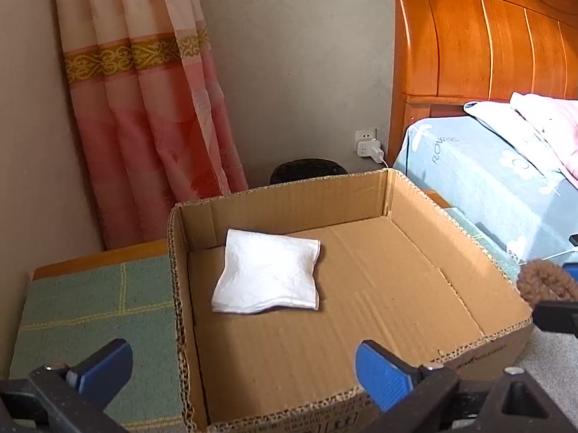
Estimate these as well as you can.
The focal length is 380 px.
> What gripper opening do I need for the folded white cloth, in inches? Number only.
3.3
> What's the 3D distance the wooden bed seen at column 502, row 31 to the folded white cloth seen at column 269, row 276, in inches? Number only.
52.1
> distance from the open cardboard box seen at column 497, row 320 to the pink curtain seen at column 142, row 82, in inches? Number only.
27.1
